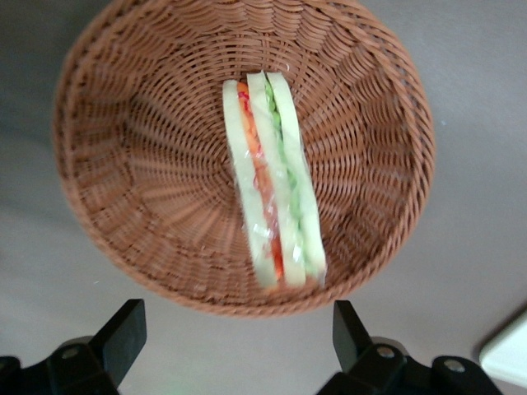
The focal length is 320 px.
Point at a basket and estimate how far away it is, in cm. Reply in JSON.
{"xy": [141, 164], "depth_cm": 29.2}
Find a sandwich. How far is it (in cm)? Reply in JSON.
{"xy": [273, 182], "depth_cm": 21.0}
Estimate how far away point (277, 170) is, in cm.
21.2
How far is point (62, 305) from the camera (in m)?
0.404
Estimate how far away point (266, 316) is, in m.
0.319
